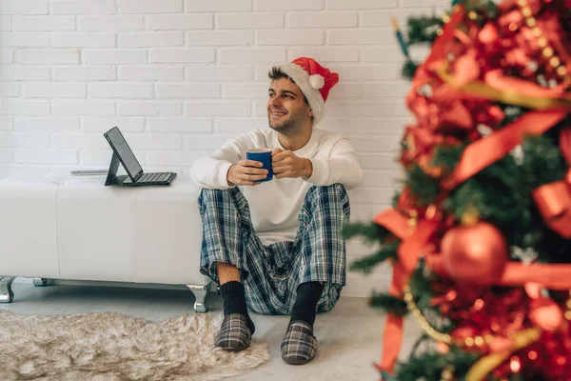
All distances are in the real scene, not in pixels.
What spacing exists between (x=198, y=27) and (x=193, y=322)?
48.3 inches

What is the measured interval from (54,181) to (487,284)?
2.38 meters

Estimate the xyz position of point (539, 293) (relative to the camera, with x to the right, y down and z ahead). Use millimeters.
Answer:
(342, 139, 1017)

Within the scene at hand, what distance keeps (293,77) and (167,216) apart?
71 centimetres

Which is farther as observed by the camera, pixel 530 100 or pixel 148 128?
pixel 148 128

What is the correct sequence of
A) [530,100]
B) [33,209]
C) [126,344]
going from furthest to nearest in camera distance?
[33,209], [126,344], [530,100]

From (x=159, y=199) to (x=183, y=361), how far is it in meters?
0.73

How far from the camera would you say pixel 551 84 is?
1.04 meters

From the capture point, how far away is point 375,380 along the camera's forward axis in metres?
2.25

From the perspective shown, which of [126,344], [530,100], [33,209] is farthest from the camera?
[33,209]

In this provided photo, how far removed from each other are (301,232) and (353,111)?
61cm

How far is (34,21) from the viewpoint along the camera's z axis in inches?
128

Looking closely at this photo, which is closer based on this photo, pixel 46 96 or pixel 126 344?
pixel 126 344

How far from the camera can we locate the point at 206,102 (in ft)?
10.4

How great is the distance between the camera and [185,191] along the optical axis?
2.88 m

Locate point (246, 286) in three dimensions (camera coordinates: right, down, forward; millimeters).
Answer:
(-148, 358, 2822)

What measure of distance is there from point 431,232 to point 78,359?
5.49 ft

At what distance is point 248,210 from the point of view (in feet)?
9.09

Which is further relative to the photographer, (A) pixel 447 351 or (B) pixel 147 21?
(B) pixel 147 21

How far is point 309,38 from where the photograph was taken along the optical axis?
304cm

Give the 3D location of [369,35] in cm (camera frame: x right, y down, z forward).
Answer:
(34, -62, 301)

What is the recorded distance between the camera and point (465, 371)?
1023 millimetres

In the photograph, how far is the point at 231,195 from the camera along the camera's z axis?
271 cm
